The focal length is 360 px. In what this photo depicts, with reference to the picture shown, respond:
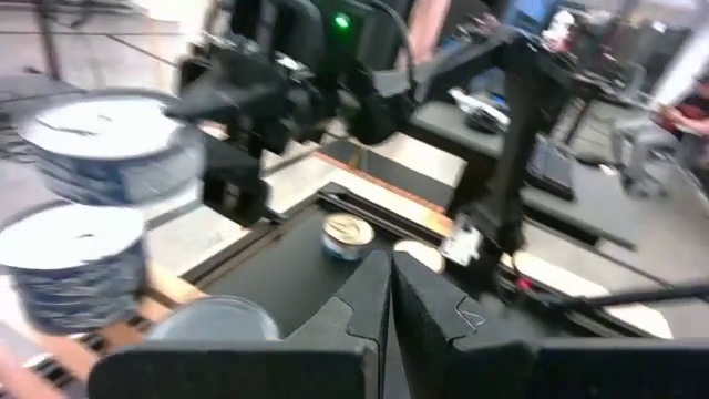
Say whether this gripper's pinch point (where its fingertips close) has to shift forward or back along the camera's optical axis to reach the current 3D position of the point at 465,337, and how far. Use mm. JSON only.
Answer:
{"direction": "back", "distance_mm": 52}

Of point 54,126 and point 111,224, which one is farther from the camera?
point 111,224

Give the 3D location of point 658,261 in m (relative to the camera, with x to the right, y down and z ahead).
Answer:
(2.291, 0.442, 2.702)

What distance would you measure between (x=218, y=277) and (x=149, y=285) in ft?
0.87

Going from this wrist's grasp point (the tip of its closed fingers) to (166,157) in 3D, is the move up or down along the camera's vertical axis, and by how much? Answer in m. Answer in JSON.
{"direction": "up", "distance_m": 0.043}

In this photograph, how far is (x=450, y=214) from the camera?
3.447 ft

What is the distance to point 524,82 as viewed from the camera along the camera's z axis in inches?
17.87

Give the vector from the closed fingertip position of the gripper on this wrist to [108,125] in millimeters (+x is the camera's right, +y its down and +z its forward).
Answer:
(-145, -61, 83)

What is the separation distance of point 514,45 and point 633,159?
427.1 cm

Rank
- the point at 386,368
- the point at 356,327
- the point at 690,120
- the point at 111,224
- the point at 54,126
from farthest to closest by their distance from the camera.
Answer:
1. the point at 690,120
2. the point at 386,368
3. the point at 111,224
4. the point at 54,126
5. the point at 356,327

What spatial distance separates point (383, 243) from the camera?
0.71 metres

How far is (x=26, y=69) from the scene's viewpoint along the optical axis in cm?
282.2

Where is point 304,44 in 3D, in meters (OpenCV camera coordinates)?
(-0.039, -0.115, 0.261)

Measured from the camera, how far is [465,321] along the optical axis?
0.207 ft

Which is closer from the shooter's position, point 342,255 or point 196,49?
point 196,49

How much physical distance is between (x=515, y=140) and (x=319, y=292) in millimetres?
376

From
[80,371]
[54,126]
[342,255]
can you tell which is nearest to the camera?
[54,126]

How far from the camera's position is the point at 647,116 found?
3.67 m

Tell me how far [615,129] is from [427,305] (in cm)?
465.4

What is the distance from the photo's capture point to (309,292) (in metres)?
0.57

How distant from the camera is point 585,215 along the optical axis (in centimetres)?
88.2

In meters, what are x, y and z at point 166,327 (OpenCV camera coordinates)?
(-0.131, 0.085, 0.244)

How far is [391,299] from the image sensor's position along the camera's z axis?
9.3 cm

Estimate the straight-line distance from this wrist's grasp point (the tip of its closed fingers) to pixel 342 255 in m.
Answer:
0.54

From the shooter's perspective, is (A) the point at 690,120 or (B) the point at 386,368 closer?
(B) the point at 386,368

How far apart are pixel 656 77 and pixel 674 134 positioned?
76.2cm

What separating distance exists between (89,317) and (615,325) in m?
0.77
